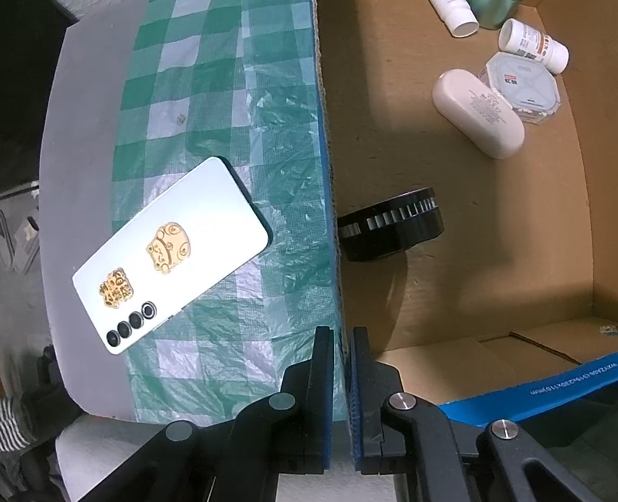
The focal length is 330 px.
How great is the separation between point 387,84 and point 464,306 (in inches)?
6.66

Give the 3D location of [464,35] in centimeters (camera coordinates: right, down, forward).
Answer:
(12.1, -17.4, 20.4)

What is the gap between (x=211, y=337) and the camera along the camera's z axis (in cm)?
22.4

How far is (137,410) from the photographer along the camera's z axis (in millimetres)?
227

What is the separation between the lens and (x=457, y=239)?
0.699 feet

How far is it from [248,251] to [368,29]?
0.630 ft

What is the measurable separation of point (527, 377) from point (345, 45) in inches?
9.82

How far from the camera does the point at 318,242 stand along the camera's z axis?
220mm

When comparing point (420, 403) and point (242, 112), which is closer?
point (420, 403)

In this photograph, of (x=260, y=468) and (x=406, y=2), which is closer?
(x=260, y=468)

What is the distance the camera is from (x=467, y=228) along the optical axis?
0.213m

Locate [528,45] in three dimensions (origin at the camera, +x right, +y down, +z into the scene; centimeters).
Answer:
(16.7, -16.2, 18.0)

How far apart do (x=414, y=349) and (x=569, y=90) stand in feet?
0.850

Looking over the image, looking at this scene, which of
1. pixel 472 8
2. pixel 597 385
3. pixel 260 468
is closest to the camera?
pixel 260 468

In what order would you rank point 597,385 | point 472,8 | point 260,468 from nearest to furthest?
point 260,468, point 597,385, point 472,8

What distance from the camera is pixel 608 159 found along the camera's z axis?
0.172 m

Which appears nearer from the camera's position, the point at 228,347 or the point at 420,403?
the point at 420,403

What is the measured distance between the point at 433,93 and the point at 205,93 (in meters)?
0.167

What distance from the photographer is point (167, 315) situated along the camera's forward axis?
0.221 m

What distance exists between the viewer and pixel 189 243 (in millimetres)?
220

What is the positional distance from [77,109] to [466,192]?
0.336m

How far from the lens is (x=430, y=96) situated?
0.699ft

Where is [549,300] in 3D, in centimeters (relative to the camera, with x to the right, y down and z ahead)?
(18.7, 4.0, 20.9)
